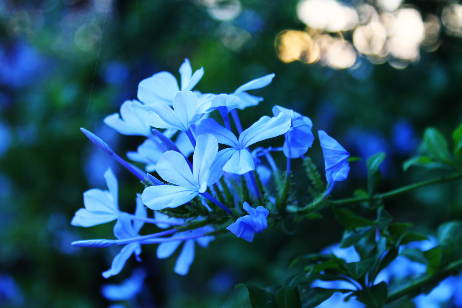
Estimate the distance that separates the five-petaled flower near (250, 222) and the narrow flower tube near (112, 153). Report lengths in cm.
Answer: They're about 5 centimetres apart.
What's the 3D distance the point at (439, 155) to the curved petal near (166, 196), in cm?
Answer: Just about 12 centimetres.
Tell me how far into the scene the curved petal near (166, 196) sits, measured from the camera. Report lengths in cm.
Answer: It's 11 centimetres away.
